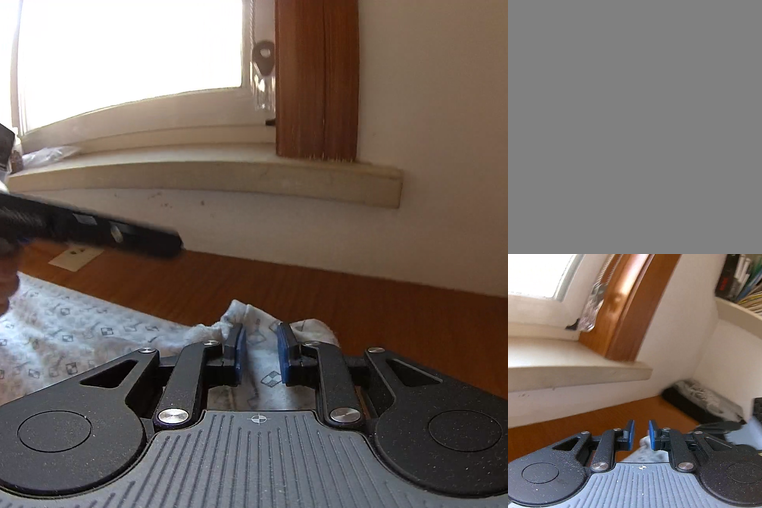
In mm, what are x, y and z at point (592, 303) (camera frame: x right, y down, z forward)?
(-75, -133, 219)

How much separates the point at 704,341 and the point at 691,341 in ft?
0.573

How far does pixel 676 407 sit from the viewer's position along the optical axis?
0.466 m

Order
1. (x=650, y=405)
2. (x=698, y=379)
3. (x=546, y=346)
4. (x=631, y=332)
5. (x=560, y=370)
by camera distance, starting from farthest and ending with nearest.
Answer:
(x=698, y=379)
(x=650, y=405)
(x=631, y=332)
(x=546, y=346)
(x=560, y=370)

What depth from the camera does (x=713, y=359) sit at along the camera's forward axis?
0.708 meters

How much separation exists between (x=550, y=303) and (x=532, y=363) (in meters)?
0.147

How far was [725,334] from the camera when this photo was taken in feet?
2.150

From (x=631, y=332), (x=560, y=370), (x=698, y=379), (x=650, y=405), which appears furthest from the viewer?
(x=698, y=379)

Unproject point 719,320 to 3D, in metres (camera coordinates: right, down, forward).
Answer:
(0.465, -0.342, 0.667)

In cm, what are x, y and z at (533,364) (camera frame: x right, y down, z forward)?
(-10.7, -1.8, 12.7)

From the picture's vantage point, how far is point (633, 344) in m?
0.268

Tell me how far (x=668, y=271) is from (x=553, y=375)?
10.78 inches

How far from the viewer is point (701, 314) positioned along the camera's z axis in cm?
45.9

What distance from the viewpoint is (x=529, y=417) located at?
0.572 ft

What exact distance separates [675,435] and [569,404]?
0.653 feet

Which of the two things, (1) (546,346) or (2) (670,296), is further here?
(2) (670,296)

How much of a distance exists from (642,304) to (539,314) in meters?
0.186

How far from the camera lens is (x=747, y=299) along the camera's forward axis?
0.399 m

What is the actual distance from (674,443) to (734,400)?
0.769 m

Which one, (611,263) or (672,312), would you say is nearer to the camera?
(611,263)

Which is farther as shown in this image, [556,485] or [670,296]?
[670,296]

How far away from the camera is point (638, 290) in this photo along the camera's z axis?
20.8cm

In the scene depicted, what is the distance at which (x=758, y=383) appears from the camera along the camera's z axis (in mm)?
562
